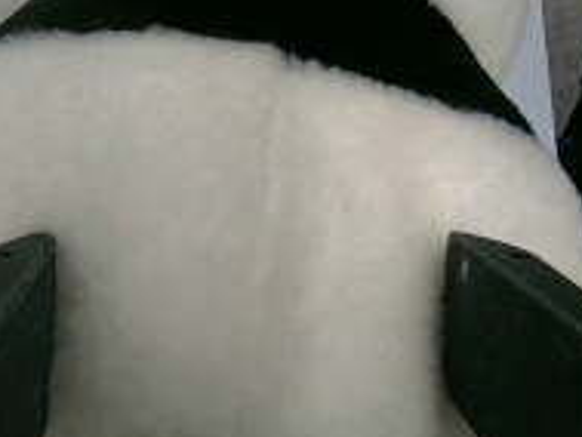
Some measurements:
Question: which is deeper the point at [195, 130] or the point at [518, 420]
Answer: the point at [195, 130]

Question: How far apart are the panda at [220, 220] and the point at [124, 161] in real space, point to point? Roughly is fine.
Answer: around 2 centimetres

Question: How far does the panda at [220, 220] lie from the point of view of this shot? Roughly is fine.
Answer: around 11 centimetres

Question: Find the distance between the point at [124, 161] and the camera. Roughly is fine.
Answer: around 10 centimetres

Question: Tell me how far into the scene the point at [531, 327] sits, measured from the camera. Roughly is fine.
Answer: around 8 centimetres

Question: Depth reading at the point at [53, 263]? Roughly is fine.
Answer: around 9 centimetres

